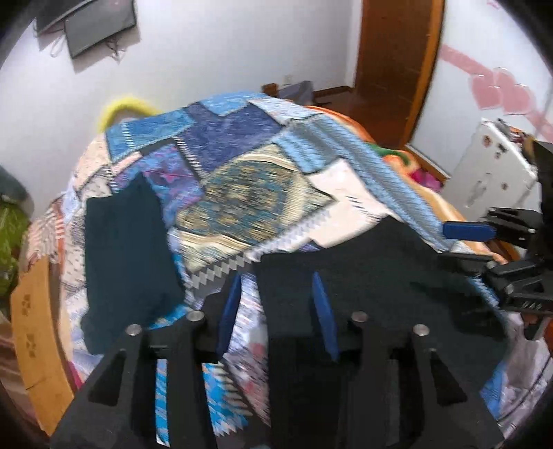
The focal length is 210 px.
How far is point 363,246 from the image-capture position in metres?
0.220

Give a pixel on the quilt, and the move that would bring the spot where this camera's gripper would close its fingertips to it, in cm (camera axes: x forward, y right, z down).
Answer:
[242, 193], offset (18.5, -5.2, -7.8)

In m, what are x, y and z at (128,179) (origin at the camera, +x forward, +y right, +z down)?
(0.389, -0.339, -0.098)

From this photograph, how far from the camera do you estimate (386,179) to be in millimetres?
365

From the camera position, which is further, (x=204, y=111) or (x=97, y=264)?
(x=204, y=111)

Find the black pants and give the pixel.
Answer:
(363,283)

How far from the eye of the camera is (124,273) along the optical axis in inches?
10.45

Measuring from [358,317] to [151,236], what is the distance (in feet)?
1.029

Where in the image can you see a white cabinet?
(491, 176)

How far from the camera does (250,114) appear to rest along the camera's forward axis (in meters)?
0.454

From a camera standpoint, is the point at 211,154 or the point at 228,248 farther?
the point at 211,154

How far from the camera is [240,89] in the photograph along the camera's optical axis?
1.313m

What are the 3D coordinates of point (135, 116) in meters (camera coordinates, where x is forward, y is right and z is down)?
(0.942, -0.846, -0.633)

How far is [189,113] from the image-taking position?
20.18 inches

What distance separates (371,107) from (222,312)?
7.221 ft

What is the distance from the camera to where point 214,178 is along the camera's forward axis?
0.347 m

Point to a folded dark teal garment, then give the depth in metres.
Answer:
(124, 249), 0.289 metres

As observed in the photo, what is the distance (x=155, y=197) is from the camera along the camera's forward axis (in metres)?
0.350

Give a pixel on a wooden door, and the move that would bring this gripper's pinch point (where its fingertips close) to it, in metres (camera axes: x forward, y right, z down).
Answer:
[394,62], offset (1.134, 1.042, -1.458)

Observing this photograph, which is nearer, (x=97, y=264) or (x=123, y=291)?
(x=123, y=291)

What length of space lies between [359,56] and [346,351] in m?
2.355

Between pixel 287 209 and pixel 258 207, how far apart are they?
0.138 ft
